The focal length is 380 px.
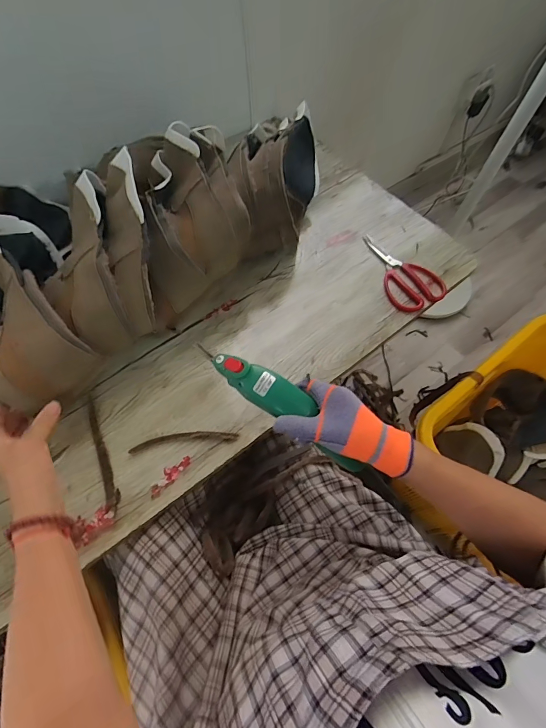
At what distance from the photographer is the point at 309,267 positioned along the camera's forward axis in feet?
2.367

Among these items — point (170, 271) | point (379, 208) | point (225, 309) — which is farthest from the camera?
point (379, 208)

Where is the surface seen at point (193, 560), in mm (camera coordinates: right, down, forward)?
(-103, 253, 482)

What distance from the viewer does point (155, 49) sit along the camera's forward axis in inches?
26.92

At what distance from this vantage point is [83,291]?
0.461m

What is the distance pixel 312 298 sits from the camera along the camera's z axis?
675 mm

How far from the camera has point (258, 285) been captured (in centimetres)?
68.3

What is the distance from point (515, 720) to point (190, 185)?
61.8 centimetres

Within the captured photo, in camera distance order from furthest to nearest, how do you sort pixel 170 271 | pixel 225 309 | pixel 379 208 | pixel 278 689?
pixel 379 208 → pixel 225 309 → pixel 170 271 → pixel 278 689

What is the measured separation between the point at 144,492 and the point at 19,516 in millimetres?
148

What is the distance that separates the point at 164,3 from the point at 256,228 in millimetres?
437

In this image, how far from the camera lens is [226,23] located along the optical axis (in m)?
0.713

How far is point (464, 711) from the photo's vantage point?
0.662 ft

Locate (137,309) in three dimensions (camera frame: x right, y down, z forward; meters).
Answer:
(-0.173, -0.070, 0.483)

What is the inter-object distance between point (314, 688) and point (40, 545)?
278 millimetres

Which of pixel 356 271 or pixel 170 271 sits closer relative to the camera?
pixel 170 271

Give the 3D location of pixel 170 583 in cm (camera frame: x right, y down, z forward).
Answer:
(-12.2, 26.2, 44.5)

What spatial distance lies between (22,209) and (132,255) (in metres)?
0.388

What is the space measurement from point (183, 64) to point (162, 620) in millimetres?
899

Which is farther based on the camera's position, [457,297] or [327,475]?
[457,297]

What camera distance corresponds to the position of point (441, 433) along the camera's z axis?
1.003 m

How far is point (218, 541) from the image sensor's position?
0.546 m
